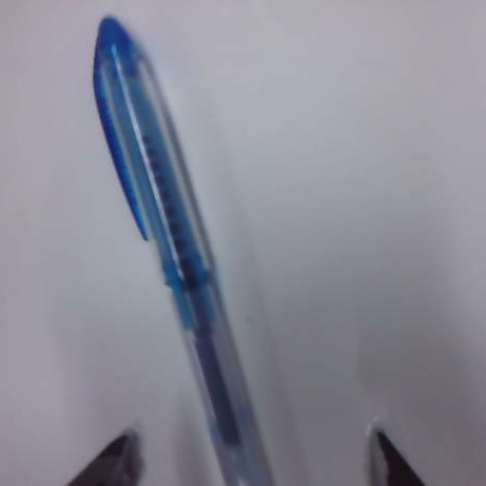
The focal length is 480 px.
Question: How far do I shift left or right to line up with the pen at <161, 221>? Use meters. Tell me briefly.
Answer: About 0.026 m left.

Question: Teleop check — nudging the hand 0.12 m forward, would it still be short of the pen at <161, 221>? (yes/no)
Answer: No

